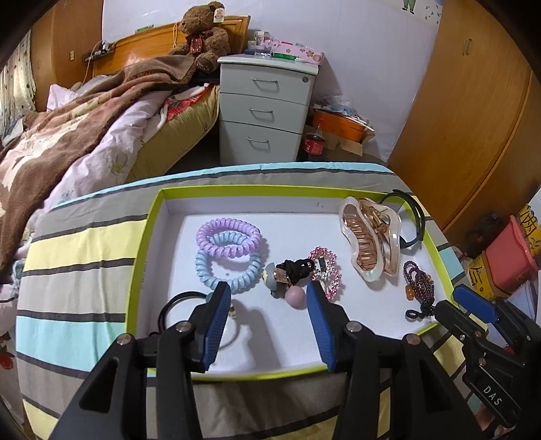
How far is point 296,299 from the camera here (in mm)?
148

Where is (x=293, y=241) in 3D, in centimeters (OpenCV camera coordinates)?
(2.4, 0.8, 19.2)

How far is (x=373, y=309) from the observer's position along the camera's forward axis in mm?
158

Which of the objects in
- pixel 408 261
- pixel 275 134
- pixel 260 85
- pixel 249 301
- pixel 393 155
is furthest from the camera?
pixel 393 155

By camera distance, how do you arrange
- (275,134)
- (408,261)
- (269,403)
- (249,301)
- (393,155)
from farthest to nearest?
(393,155) > (275,134) > (408,261) > (249,301) > (269,403)

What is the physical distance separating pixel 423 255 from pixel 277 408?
0.212 metres

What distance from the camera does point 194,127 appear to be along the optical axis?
0.708m

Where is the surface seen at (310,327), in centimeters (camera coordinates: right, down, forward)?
(3.2, 7.2, 14.4)

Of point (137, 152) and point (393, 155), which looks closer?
point (137, 152)

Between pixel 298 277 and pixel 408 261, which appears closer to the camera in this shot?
pixel 298 277

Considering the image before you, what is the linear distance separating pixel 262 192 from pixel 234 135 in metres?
0.830

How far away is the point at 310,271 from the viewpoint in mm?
163

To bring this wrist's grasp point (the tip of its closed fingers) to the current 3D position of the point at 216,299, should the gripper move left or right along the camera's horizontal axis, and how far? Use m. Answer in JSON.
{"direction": "left", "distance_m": 0.026}

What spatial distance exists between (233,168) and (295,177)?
0.257 ft

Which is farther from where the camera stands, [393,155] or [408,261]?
[393,155]

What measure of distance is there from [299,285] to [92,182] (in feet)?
1.477

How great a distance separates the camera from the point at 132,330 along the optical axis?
10.2cm

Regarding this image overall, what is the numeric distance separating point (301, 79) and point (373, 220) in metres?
0.745

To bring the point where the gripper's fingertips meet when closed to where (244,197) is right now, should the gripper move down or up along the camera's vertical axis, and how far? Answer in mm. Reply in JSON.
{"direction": "up", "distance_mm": 68}

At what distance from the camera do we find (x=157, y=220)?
16.3 cm

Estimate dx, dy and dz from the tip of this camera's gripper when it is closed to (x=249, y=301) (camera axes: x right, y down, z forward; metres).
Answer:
(-0.014, 0.017, 0.022)

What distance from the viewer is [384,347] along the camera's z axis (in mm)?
66

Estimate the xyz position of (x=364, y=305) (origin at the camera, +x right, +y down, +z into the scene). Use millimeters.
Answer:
(84, 63, 160)

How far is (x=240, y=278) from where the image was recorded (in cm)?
15.5

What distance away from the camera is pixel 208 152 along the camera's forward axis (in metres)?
1.070

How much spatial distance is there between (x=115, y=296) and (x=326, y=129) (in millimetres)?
1114

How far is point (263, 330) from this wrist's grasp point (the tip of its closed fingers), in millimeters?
37
